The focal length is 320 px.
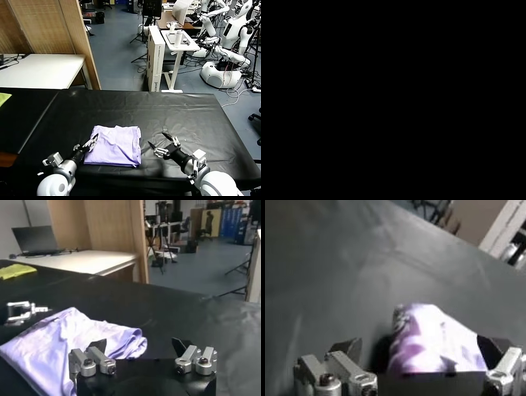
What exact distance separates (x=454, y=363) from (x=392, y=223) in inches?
12.15

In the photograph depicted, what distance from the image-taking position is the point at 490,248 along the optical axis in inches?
52.55

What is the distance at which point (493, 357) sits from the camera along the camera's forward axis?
210 mm

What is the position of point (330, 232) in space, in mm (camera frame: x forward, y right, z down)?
(386, -80, -82)

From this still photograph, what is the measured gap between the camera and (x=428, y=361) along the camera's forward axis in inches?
9.41

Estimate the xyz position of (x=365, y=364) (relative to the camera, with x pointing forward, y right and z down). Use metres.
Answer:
(0.256, -0.023, 0.052)

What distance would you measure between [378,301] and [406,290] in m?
0.053

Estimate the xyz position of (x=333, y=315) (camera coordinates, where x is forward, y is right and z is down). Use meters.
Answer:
(0.277, -0.054, 0.014)

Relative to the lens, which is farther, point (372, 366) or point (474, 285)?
point (474, 285)

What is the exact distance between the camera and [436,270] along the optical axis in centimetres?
44.4

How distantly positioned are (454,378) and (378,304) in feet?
0.520

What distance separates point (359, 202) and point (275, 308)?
302 millimetres

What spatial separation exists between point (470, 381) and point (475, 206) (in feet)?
4.878

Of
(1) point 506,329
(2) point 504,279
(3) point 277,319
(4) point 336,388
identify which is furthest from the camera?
(2) point 504,279

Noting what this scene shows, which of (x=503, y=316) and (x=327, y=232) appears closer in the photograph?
(x=327, y=232)

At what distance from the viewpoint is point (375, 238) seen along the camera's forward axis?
429mm

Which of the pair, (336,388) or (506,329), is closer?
(336,388)

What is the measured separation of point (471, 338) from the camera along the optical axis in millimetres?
280

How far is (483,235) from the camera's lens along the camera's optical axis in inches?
52.27

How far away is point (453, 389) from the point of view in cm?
16.2

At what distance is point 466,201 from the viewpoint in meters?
1.663

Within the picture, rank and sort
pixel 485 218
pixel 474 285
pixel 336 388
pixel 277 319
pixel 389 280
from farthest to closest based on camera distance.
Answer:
pixel 485 218 → pixel 474 285 → pixel 389 280 → pixel 277 319 → pixel 336 388

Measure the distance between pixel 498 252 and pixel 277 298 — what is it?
4.032 feet
